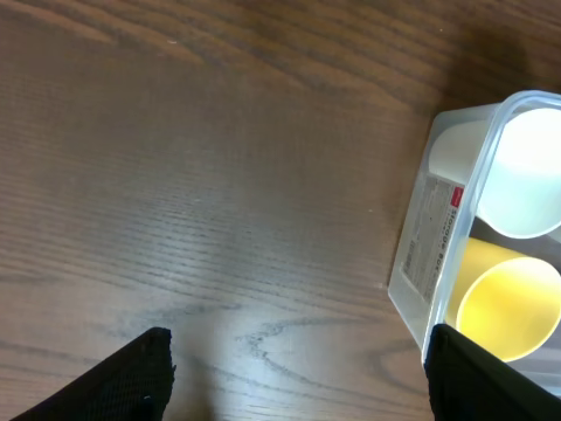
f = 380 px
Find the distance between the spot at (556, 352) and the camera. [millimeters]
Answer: 365 millimeters
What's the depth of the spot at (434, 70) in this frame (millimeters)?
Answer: 285 millimeters
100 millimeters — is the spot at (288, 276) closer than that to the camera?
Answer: no
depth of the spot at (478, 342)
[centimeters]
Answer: 25.5 centimeters
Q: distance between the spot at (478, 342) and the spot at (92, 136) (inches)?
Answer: 12.1 inches
